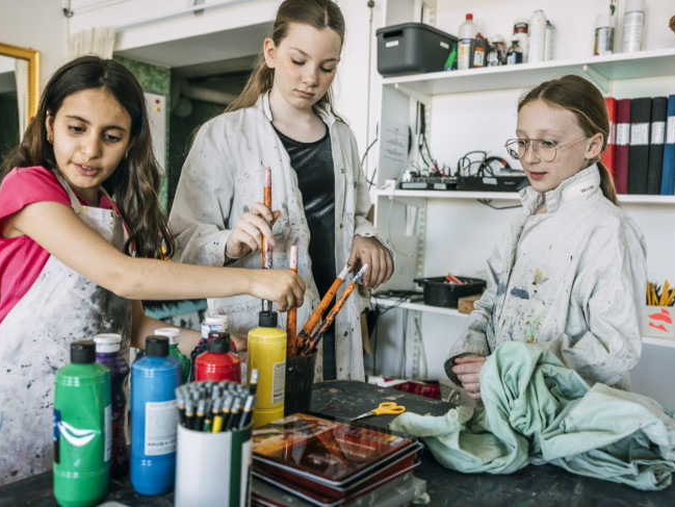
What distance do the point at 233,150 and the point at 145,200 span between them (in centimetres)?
29

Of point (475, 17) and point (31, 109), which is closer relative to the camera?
point (475, 17)

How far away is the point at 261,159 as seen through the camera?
1479 millimetres

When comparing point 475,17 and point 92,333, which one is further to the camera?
point 475,17

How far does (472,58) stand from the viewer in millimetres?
2582

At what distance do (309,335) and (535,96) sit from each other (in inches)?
34.2

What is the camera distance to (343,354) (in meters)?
1.60

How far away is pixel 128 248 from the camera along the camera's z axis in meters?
1.24

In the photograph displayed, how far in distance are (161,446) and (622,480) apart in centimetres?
68

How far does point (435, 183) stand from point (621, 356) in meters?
1.57

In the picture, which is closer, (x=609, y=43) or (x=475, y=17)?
(x=609, y=43)

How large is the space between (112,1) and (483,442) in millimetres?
4316

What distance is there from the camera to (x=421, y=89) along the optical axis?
2840mm

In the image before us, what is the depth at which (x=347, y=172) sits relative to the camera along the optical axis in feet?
5.35

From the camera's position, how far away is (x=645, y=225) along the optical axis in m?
2.45

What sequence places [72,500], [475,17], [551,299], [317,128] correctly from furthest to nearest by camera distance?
1. [475,17]
2. [317,128]
3. [551,299]
4. [72,500]

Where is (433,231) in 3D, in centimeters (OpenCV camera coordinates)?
(49, -11, 300)

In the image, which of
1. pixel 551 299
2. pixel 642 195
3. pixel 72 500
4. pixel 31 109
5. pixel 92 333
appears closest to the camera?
pixel 72 500

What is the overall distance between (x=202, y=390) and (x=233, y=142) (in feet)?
2.92

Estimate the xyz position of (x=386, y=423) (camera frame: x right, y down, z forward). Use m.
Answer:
(0.09, 0.31, 1.09)

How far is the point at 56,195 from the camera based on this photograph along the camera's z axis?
104 centimetres

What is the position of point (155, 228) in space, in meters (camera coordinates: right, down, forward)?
(-0.40, -0.05, 1.28)

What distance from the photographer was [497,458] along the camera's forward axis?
0.91 metres
